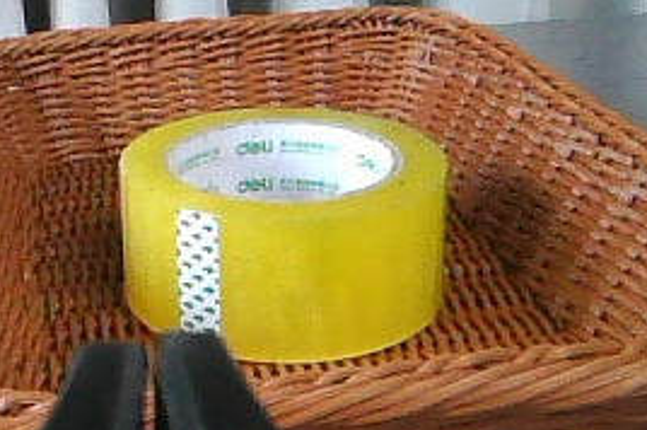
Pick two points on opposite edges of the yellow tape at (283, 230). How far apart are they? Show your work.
Actual size: about 10.3 cm
Edges: (121, 235), (445, 235)
Size in pixels = 445 - 121 = 324 px
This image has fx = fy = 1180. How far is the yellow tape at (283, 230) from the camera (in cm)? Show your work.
Distance from the camera = focal length * actual size / size in pixels = 1180 * 10.3 / 324 = 37.5 cm
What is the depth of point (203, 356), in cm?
10.6
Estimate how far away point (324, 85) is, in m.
0.554
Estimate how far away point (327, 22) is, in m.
0.554
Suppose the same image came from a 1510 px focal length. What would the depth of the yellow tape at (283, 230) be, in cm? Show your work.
Distance from the camera = focal length * actual size / size in pixels = 1510 * 10.3 / 324 = 48.0 cm
